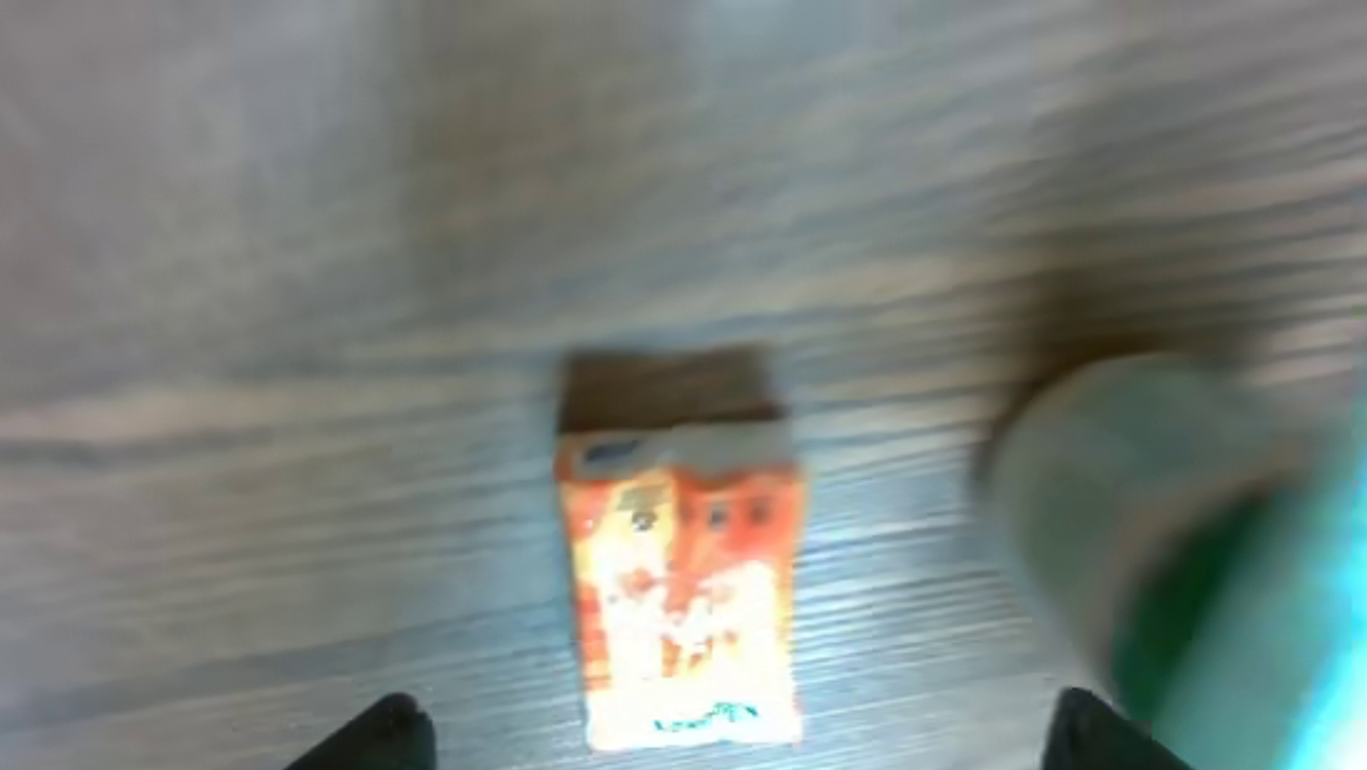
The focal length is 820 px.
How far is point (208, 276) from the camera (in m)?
0.156
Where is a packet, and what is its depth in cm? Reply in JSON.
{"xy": [681, 496], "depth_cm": 16.0}
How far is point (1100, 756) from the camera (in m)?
0.075
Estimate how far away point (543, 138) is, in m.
0.151
